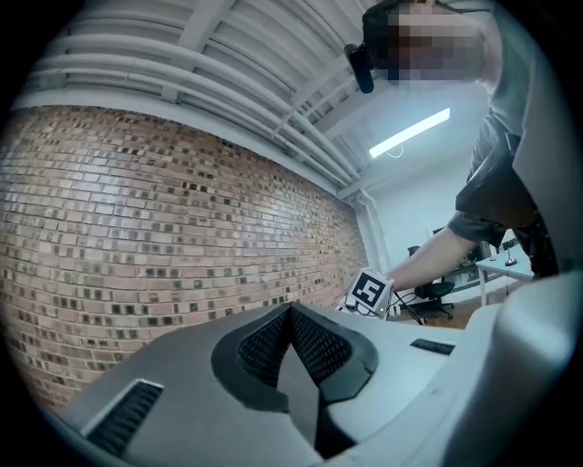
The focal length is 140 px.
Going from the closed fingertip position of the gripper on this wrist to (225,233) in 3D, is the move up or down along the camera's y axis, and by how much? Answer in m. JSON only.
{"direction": "up", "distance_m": 0.042}

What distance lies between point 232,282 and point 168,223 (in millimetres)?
508

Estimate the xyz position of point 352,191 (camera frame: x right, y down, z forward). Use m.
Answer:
(1.109, -0.720, 2.347)

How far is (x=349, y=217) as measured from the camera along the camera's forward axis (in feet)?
8.538

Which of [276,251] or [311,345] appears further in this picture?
[276,251]

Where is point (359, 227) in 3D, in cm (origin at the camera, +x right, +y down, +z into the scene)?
(148.2, -8.3, 286.3)

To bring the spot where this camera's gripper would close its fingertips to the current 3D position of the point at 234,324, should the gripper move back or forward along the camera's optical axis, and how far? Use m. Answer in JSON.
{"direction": "back", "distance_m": 0.039}

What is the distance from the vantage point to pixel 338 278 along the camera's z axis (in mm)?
1628

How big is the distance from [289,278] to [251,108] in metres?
1.506

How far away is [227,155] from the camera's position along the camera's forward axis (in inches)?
40.24

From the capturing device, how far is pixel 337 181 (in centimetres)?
253.8

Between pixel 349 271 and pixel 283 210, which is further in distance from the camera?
pixel 349 271

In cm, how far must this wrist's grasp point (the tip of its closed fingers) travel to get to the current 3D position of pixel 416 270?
31.9

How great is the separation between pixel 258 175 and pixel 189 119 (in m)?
0.822

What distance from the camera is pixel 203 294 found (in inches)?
24.99

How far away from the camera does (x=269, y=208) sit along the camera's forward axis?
3.870 ft

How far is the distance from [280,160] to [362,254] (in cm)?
222.2

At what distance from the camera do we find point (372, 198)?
7.966ft

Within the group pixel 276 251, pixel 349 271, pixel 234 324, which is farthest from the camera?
pixel 349 271

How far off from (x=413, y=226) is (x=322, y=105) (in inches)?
98.37

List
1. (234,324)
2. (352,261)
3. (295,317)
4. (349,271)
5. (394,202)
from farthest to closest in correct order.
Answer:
(394,202), (352,261), (349,271), (295,317), (234,324)

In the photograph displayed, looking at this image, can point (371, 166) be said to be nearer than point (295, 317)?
No

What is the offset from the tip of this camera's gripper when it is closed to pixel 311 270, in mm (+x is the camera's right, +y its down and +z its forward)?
(187, 335, 1215)

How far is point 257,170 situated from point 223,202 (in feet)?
1.740

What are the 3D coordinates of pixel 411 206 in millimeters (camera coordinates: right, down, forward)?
(2272, -473, 2128)

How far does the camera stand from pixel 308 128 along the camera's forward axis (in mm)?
1235

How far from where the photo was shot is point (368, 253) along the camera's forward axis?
2659mm
